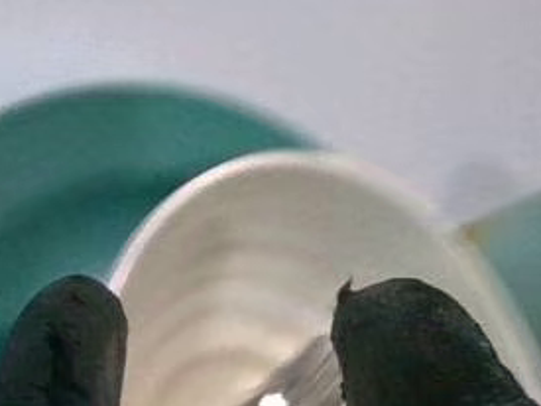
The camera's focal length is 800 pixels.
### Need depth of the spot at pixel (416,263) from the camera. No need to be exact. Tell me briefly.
The spot at pixel (416,263) is at a depth of 23cm.

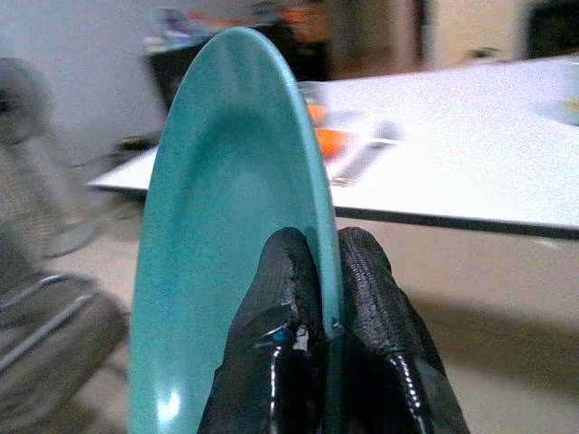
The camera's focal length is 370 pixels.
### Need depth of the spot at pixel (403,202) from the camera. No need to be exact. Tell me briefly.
The spot at pixel (403,202) is at a depth of 44cm.

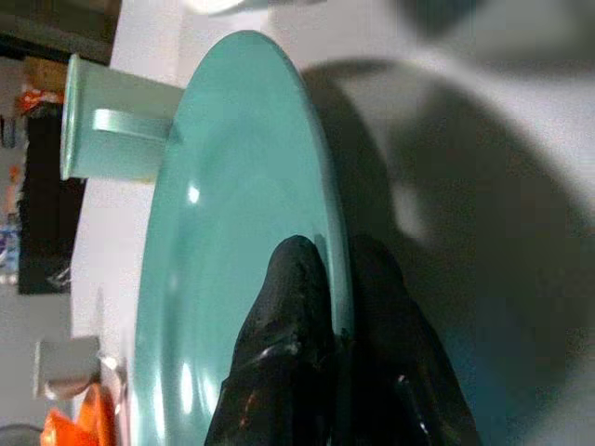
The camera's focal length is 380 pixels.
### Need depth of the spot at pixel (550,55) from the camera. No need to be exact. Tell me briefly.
The spot at pixel (550,55) is at a depth of 8cm.

